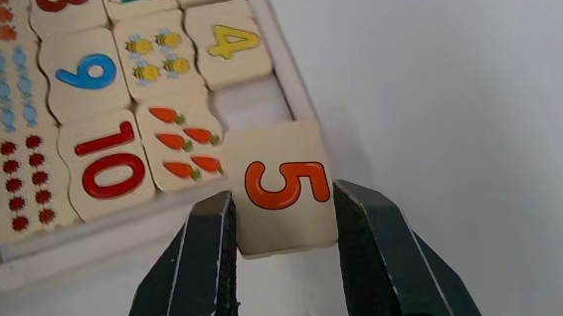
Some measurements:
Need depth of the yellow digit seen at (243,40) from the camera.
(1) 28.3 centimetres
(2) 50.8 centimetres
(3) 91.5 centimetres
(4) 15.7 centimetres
4
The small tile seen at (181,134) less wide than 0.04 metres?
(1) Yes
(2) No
1
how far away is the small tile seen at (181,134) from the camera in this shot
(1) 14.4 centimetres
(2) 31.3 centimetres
1
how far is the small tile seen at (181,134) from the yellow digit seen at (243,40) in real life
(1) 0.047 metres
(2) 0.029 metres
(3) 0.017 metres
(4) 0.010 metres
1
